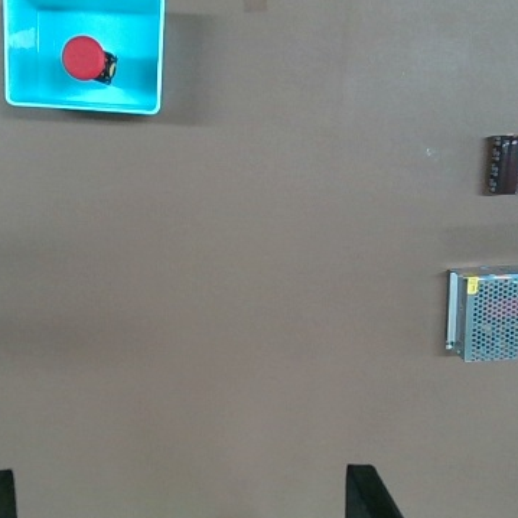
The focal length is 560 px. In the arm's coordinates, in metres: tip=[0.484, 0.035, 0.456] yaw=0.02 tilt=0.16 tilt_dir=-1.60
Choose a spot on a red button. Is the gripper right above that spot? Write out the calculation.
Red button: pixel (82, 58)
Where the gripper would land: (212, 220)
Offset right in the picture ≈ -0.112 m
Offset up in the picture ≈ 0.162 m
Picture right, in the arm's axes = (cos(yaw), sin(yaw)) = (cos(0.02), sin(0.02)) = (1.000, 0.020)
Picture up, in the arm's axes = (-sin(yaw), cos(yaw)) = (-0.020, 1.000)
Move = offset right × picture right + offset up × picture up = -0.112 × (1.000, 0.020) + 0.162 × (-0.020, 1.000) = (-0.115, 0.160) m
New position = tip + move = (0.484, 0.035) + (-0.115, 0.160) = (0.369, 0.195) m
Length of the move = √((-0.115)² + 0.160²) = 0.197 m
Lined up (within 0.02 m)? 0.197 ≥ 0.02, so no
